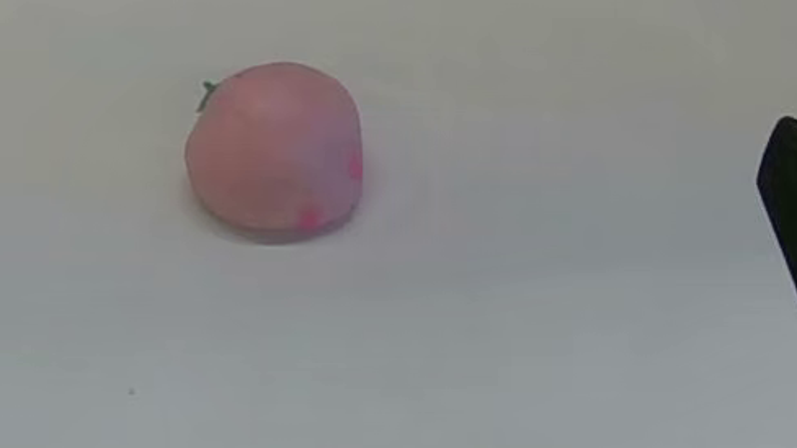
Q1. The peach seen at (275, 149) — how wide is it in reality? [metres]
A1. approx. 0.061 metres

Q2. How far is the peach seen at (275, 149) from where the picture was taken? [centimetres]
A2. approx. 34.0 centimetres

